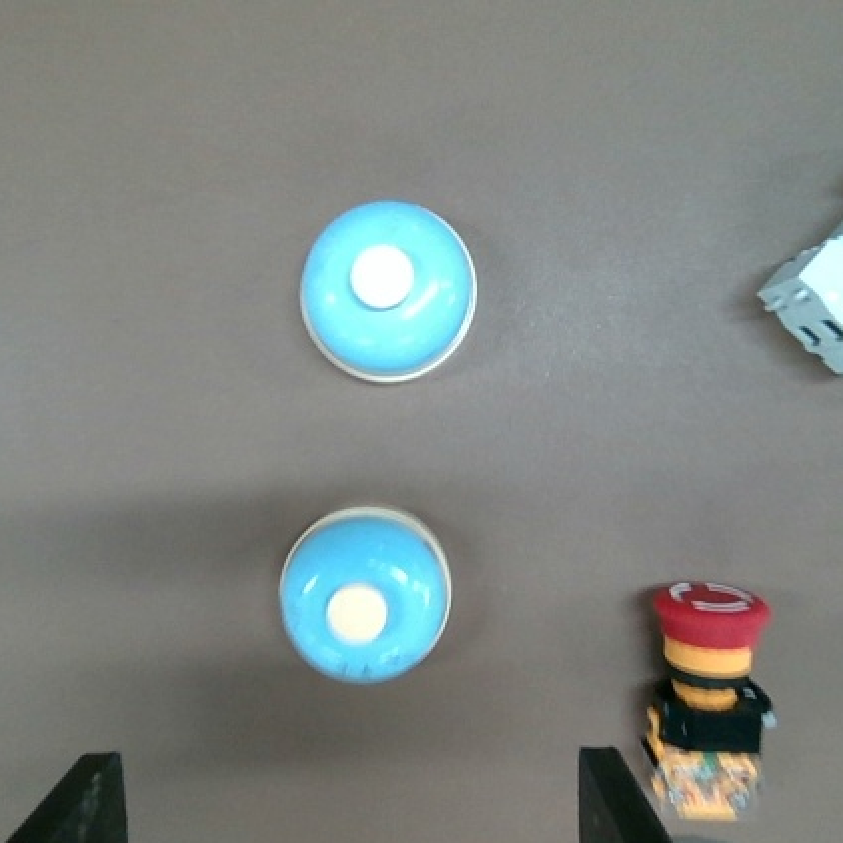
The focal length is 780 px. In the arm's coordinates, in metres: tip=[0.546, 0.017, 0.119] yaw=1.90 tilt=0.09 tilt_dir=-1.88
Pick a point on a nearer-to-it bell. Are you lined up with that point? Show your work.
Nearer-to-it bell: at (368, 596)
Spot straight below the gripper: (388, 640)
Error right in the picture ≈ -0.007 m
Error up in the picture ≈ 0.015 m
Picture right, in the arm's axes = (cos(yaw), sin(yaw)) = (cos(1.90), sin(1.90)) = (-0.323, 0.946)
Picture up, in the arm's axes = (-sin(yaw), cos(yaw)) = (-0.946, -0.323)
Move = error right × picture right + error up × picture up = -0.007 × (-0.323, 0.946) + 0.015 × (-0.946, -0.323) = (-0.012, -0.011) m
Target = tip + move = (0.546, 0.017) + (-0.012, -0.011) = (0.534, 0.006) m
Length of the move = √((-0.012)² + (-0.011)²) = 0.016 m
Lined up (within 0.02 m)? 0.016 < 0.02, so yes
